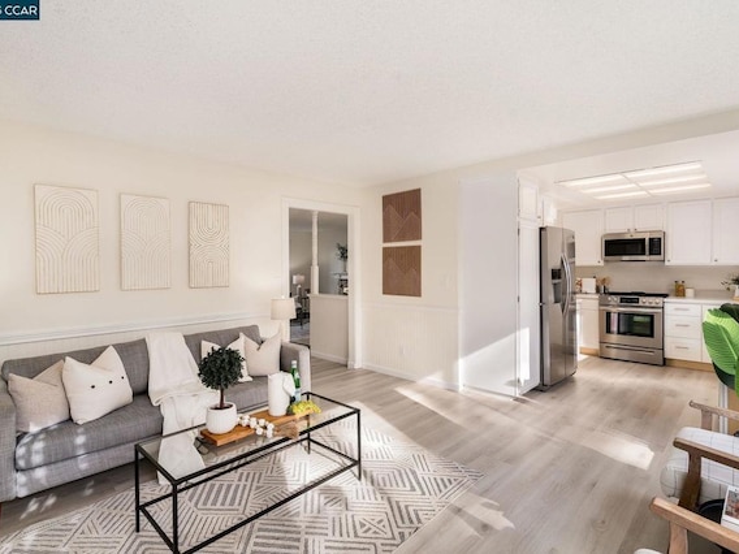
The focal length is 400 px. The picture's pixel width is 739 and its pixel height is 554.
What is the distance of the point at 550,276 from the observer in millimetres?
4522

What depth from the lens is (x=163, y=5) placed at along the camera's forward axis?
1.75 metres

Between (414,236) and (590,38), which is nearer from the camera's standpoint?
(590,38)

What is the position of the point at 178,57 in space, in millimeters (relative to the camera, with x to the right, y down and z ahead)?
(-1025, -1182, 2177)

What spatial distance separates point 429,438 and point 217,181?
3.26 metres

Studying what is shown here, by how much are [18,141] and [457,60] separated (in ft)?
10.7

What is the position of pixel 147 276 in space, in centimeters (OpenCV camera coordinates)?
(-203, -1, 370)

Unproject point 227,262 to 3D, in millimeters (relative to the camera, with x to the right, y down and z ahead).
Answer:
(-1495, -158, 4244)

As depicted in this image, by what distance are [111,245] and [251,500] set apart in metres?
2.46

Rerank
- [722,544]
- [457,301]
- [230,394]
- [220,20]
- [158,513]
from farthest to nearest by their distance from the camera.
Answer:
1. [457,301]
2. [230,394]
3. [158,513]
4. [220,20]
5. [722,544]

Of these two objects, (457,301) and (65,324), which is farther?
(457,301)

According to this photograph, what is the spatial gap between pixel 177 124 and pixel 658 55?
322cm

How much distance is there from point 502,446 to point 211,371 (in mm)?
2280

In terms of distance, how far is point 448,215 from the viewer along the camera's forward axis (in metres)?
4.70

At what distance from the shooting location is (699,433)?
7.30ft

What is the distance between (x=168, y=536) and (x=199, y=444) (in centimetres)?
47

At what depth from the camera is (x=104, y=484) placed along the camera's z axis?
2.69 meters

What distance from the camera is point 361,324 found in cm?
571

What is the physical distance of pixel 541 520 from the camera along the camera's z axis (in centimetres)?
224

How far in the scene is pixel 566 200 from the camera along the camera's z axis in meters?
5.83

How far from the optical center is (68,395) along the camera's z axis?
268cm

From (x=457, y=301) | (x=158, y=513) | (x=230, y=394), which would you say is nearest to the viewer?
(x=158, y=513)

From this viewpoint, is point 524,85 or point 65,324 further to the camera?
point 65,324
